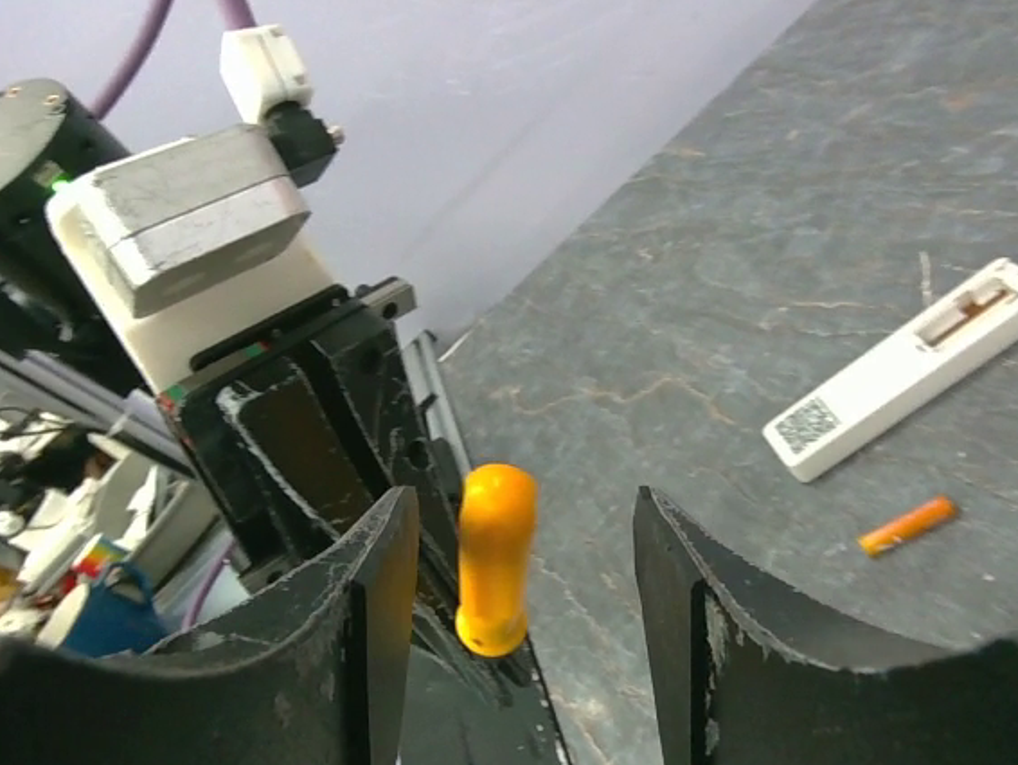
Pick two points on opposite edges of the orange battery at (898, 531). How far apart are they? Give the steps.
Actual size ≈ 4.4 cm
Edge pixels: (862, 550), (954, 504)
Size in the image = √((954 − 862)² + (550 − 504)²) = 103 px
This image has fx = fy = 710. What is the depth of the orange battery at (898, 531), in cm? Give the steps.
Depth = focal length × actual size ÷ size in the image = 710 × 4.4 ÷ 103 = 30.3 cm
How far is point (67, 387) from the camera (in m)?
0.681
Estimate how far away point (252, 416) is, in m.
0.178
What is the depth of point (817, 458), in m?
0.363
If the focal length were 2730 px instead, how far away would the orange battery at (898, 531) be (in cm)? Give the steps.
Depth = focal length × actual size ÷ size in the image = 2730 × 4.4 ÷ 103 = 116.6 cm
